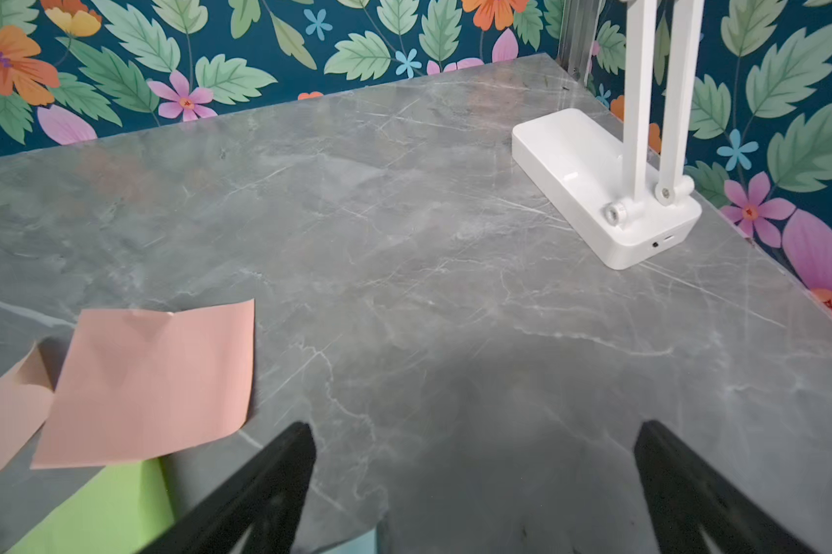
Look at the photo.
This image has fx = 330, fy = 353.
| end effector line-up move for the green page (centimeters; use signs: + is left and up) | [15.5, -7.3] |
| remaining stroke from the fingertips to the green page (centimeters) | 1.6 |
